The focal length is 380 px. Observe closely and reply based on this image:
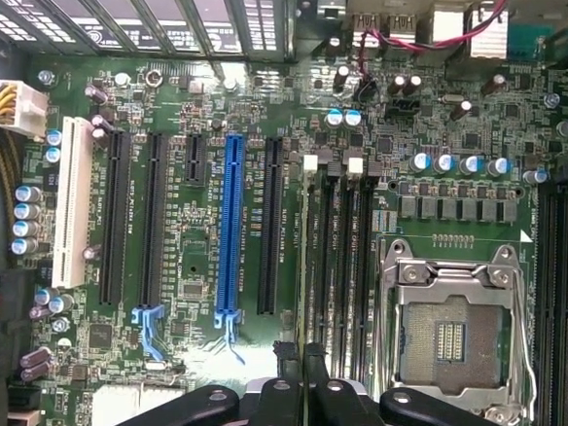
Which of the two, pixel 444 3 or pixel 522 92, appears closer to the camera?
pixel 444 3

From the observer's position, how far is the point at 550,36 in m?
0.195

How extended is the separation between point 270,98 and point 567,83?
0.159 m

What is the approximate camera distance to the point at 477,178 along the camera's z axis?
0.202 meters

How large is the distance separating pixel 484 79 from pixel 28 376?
27.9cm

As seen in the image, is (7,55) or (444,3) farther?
(7,55)

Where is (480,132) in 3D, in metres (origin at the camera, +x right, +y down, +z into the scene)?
(0.105, -0.043, 0.203)

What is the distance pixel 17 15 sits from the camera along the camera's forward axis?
0.169 metres

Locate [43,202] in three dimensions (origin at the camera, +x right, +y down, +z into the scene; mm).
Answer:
(-129, -5, 202)

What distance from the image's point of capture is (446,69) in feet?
0.656

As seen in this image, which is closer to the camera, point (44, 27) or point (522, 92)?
point (44, 27)

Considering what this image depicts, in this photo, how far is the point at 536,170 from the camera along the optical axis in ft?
0.657

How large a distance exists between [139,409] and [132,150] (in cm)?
13.4

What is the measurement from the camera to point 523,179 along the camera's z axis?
20.2 cm

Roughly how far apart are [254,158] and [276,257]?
54 mm

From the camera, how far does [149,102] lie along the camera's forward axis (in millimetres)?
205

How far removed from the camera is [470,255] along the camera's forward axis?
0.658ft

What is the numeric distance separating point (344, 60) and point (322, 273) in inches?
4.48

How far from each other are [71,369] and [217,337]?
7.9 centimetres

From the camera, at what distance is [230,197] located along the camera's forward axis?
194mm

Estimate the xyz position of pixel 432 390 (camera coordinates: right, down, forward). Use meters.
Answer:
(0.075, 0.090, 0.193)
